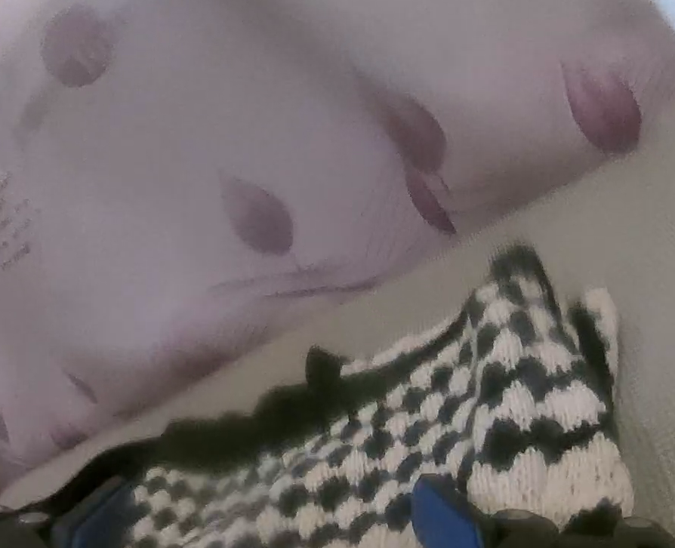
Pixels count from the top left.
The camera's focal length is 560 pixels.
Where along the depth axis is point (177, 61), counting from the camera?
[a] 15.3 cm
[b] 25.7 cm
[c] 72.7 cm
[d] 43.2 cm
d
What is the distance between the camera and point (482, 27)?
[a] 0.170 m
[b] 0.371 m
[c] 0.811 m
b
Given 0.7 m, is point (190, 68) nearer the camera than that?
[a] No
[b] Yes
b
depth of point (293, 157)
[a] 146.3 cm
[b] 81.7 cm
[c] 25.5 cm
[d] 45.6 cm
d
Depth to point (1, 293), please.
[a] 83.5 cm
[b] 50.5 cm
b
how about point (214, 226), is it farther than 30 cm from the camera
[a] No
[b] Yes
b
